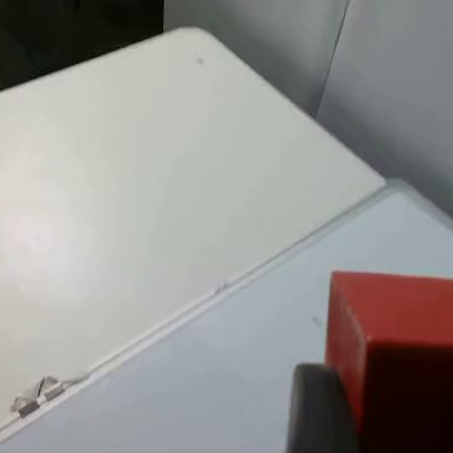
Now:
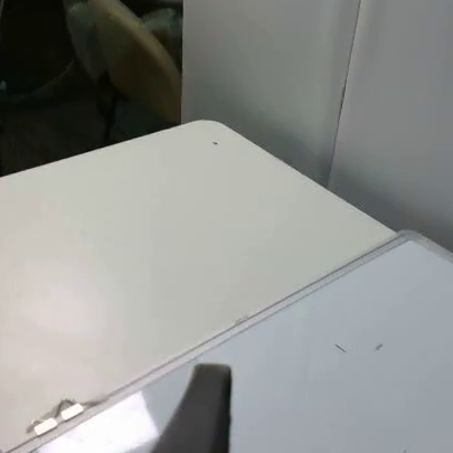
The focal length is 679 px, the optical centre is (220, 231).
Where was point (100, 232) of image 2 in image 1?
[79, 174]
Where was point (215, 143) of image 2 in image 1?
[201, 61]
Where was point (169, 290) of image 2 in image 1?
[151, 248]
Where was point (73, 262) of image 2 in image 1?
[52, 212]
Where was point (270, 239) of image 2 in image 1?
[255, 187]
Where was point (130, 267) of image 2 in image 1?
[111, 220]
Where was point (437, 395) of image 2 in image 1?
hidden
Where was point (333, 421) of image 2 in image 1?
hidden
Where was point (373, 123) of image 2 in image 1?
[371, 58]
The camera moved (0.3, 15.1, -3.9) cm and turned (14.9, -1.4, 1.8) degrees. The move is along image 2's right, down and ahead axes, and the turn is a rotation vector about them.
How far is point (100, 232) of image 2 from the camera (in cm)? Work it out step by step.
Same point in image 1: (79, 174)
Lens distortion: small
Corrected for the turn = (79, 174) rotated by (-14.9, 1.4, -1.8) degrees = (96, 356)
Disparity in y = 356 - 232 = 124 px
Pixels from centre = 356 - 231 = 125 px
Depth = (focal length * move down - pixels from centre * move ahead) / disparity = (679 * 15.1 - 125 * (-3.9)) / 124 = (10252.9 - (-487.5)) / 124 = 10740.4 / 124 = 86.6 cm
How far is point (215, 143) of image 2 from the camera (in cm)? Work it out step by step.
Same point in image 1: (201, 61)
Lens distortion: small
Corrected for the turn = (201, 61) rotated by (-14.9, 1.4, -1.8) degrees = (216, 241)
Disparity in y = 241 - 143 = 98 px
Pixels from centre = 241 - 231 = 10 px
Depth = (focal length * move down - pixels from centre * move ahead) / disparity = (679 * 15.1 - 10 * (-3.9)) / 98 = (10252.9 - (-39)) / 98 = 10291.9 / 98 = 105.0 cm
